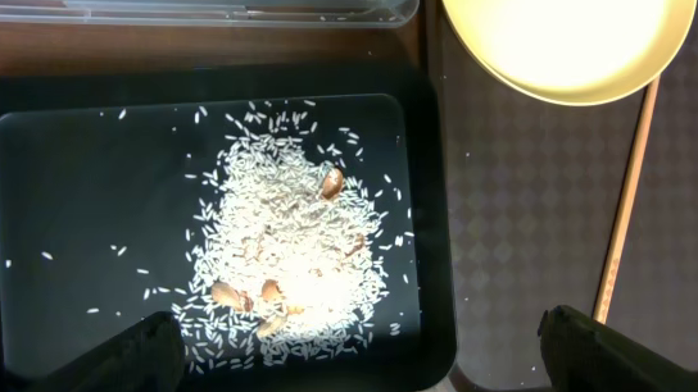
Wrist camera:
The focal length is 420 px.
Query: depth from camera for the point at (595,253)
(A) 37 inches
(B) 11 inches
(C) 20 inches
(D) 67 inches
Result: B
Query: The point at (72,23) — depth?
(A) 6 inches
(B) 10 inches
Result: B
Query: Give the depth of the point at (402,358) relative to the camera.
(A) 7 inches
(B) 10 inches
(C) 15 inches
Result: B
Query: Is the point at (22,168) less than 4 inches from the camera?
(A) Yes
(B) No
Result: B
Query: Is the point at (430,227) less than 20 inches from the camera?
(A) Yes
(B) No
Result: A
